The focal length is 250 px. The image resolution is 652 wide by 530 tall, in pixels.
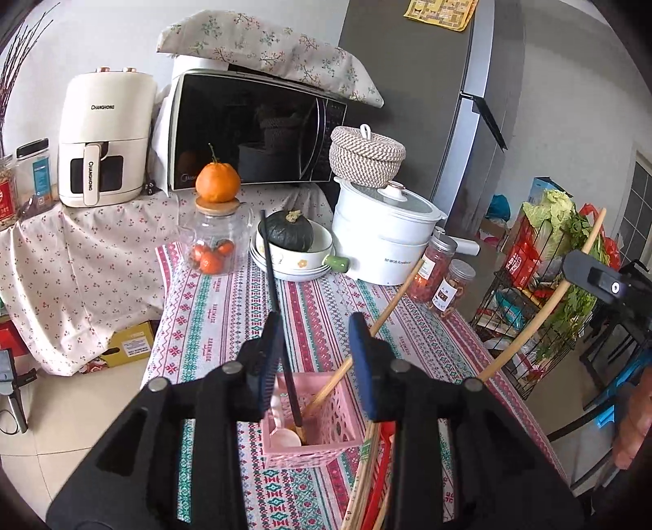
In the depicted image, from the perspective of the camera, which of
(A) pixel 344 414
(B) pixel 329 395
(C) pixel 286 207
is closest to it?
(A) pixel 344 414

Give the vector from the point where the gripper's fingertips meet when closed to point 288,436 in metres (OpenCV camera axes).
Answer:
(-0.022, 0.117, 0.041)

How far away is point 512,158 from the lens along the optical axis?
2003 millimetres

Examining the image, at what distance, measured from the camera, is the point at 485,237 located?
7.331 ft

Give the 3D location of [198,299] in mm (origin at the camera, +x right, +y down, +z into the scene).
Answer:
(-191, 70, 377)

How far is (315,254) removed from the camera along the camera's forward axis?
1.447 feet

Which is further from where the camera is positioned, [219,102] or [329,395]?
[219,102]

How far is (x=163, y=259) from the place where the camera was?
0.501m

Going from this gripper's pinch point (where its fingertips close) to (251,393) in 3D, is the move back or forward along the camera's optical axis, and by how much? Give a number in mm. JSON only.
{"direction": "back", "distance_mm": 64}

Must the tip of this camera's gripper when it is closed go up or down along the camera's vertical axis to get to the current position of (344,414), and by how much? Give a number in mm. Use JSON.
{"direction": "down", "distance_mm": 99}

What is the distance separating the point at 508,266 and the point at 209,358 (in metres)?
0.655

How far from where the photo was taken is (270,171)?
1.930 ft

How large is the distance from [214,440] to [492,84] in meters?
0.893

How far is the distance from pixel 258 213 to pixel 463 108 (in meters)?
0.653

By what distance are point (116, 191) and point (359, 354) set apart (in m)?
0.557

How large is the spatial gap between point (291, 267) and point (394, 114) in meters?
0.605

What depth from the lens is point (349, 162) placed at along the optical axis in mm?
484

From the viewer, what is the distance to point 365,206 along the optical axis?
17.62 inches

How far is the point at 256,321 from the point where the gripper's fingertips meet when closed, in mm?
265

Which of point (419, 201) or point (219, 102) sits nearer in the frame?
point (219, 102)

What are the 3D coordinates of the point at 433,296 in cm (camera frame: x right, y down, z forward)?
(25.4, 8.6, 49.1)

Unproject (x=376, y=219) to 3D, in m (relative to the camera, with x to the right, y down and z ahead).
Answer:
(0.113, -0.068, 0.444)

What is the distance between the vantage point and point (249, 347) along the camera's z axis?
8.9cm

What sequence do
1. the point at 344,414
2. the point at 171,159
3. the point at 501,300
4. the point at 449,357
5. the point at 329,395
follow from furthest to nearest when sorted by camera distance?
the point at 501,300 > the point at 171,159 > the point at 449,357 > the point at 329,395 > the point at 344,414

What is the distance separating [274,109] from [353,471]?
25.70 inches

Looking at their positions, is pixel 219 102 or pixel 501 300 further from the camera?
pixel 501 300

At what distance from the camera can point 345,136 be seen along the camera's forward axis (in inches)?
18.04
